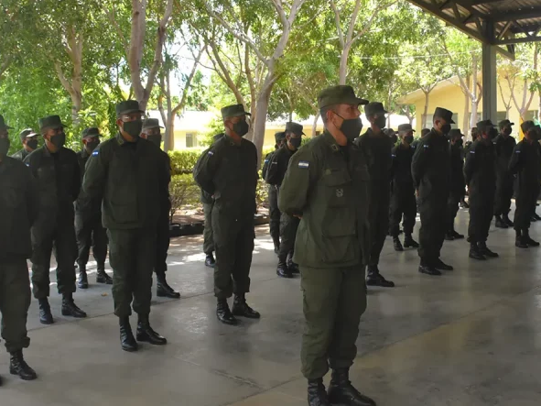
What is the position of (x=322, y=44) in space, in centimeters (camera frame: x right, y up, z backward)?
(151, 459, -1916)

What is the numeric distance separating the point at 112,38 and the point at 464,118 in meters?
20.4

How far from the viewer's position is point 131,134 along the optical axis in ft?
17.3

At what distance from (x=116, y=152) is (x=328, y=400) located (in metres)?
2.57

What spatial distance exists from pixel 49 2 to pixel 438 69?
21.3m

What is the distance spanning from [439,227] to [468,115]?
25451 mm

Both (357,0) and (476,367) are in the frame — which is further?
(357,0)

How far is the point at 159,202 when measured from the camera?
5.54 meters

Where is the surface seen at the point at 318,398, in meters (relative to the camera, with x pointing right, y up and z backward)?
(0.29, -1.17, -3.98)

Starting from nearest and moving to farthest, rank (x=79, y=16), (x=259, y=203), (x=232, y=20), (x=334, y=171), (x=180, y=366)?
(x=334, y=171)
(x=180, y=366)
(x=79, y=16)
(x=259, y=203)
(x=232, y=20)

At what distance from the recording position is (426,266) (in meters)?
8.11

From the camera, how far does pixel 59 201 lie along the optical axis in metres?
6.32

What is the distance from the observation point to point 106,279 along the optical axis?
26.0ft

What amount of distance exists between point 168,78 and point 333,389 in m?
20.3

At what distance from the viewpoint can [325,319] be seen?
3962 millimetres

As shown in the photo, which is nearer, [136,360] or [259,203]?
[136,360]

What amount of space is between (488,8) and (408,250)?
7622mm

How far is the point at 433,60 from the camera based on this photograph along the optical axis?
96.7 feet

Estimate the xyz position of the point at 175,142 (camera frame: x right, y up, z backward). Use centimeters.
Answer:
(-741, 470, -5164)

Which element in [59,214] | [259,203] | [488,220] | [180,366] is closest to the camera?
[180,366]

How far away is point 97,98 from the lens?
16.8 m

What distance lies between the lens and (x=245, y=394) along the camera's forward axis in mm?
4295

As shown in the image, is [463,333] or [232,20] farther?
[232,20]
